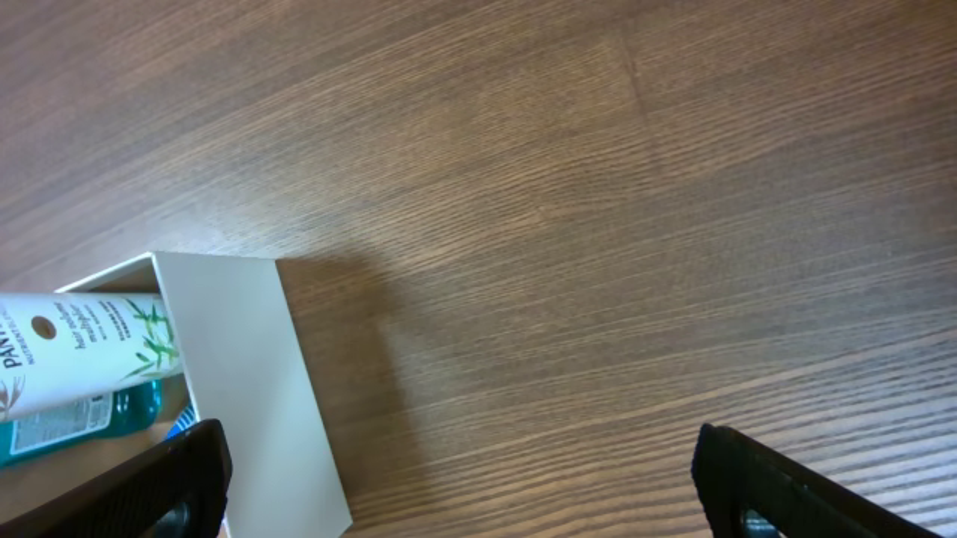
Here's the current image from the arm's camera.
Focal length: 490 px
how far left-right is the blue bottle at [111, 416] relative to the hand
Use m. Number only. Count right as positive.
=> -0.236
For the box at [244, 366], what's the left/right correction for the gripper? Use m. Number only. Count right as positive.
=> -0.129
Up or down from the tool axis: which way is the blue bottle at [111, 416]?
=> down
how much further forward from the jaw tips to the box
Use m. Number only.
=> 0.149
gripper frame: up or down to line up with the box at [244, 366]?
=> down
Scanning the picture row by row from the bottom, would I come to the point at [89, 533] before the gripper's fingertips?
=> yes
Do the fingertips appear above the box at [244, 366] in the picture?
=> no
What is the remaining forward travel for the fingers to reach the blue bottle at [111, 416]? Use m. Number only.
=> 0.169
